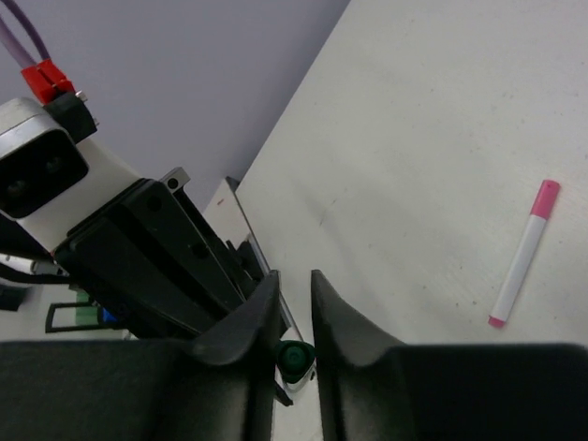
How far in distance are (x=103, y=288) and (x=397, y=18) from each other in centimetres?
50.0

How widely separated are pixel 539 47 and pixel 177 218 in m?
0.35

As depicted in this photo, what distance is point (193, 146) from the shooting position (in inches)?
27.54

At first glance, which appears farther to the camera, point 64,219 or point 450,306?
point 450,306

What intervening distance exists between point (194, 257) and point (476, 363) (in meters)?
0.17

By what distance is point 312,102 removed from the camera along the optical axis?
1.985ft

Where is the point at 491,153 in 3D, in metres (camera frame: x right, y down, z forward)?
(0.182, -0.062, 0.336)

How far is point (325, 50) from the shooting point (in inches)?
24.43

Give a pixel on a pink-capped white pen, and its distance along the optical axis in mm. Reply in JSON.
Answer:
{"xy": [523, 253], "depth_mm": 282}

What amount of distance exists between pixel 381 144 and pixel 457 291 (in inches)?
8.11

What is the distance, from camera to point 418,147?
40.4 centimetres

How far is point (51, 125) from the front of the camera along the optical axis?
155 mm

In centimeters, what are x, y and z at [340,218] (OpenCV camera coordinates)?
(5.9, -0.2, 47.1)

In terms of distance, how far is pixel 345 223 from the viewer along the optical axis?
0.46 meters

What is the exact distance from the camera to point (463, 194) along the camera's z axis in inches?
13.60

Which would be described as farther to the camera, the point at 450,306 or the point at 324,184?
the point at 324,184

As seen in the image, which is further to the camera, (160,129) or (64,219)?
(160,129)

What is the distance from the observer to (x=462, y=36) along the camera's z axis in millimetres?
401
